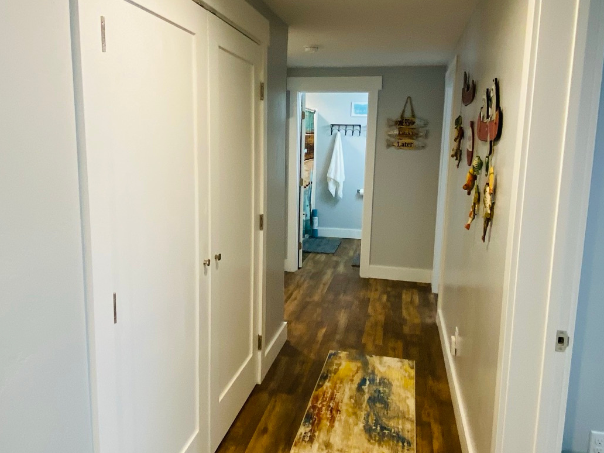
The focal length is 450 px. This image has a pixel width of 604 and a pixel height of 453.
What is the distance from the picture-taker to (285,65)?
310cm

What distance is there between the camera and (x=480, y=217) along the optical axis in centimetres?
202

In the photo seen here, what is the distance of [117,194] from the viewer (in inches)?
50.3

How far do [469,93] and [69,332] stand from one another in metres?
2.34

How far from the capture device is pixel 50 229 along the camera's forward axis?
1029 mm

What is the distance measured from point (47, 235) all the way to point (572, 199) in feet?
4.60

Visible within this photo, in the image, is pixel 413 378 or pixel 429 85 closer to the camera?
pixel 413 378

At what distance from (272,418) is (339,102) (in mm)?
5372

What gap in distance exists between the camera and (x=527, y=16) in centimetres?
136

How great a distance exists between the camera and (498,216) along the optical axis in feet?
5.54

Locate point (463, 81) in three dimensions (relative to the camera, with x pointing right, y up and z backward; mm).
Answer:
(1061, 959, -2944)

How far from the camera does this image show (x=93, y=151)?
3.74ft

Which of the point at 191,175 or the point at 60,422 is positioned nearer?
the point at 60,422

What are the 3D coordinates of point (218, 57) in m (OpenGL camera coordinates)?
(-0.36, 0.73, -1.92)

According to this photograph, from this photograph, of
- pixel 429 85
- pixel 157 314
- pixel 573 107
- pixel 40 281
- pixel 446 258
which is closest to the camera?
pixel 40 281

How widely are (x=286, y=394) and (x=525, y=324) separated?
5.60 feet

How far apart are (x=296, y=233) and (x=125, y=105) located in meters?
4.09

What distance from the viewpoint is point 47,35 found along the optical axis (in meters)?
0.98

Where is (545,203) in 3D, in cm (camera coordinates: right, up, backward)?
(72, 7, -133)

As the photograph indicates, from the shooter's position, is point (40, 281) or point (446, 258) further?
point (446, 258)

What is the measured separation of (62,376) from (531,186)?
4.50ft

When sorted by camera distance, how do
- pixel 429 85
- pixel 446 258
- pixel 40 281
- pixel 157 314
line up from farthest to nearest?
pixel 429 85 → pixel 446 258 → pixel 157 314 → pixel 40 281

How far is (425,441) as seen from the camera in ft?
7.66
